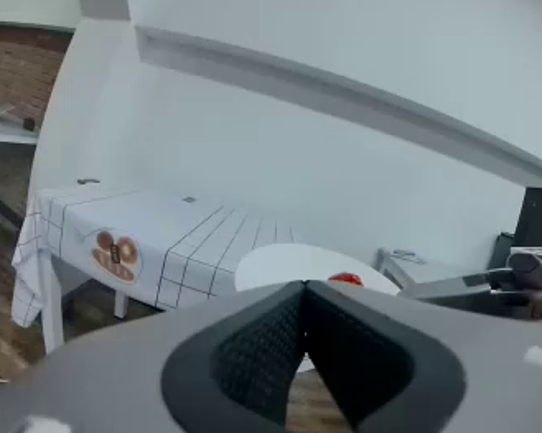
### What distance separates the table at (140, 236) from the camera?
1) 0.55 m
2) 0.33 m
1

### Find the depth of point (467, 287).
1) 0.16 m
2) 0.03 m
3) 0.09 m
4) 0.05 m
1

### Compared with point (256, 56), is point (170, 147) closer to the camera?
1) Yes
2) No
2

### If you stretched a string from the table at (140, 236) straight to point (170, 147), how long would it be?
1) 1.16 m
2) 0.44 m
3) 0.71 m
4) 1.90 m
3

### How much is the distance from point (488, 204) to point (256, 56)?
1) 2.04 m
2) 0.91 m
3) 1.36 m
3

